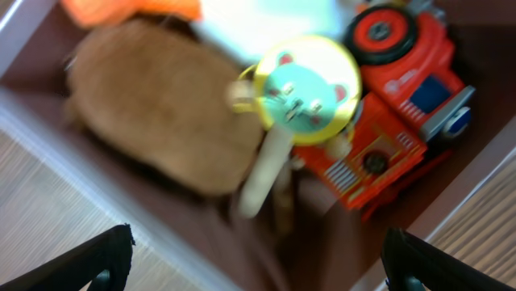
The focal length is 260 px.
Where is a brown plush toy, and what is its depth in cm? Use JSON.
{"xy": [149, 80], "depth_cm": 10.5}
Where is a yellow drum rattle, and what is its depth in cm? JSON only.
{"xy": [303, 99], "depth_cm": 12.1}
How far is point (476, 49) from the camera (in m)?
0.142
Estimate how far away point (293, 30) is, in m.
0.121
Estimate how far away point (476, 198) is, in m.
0.199
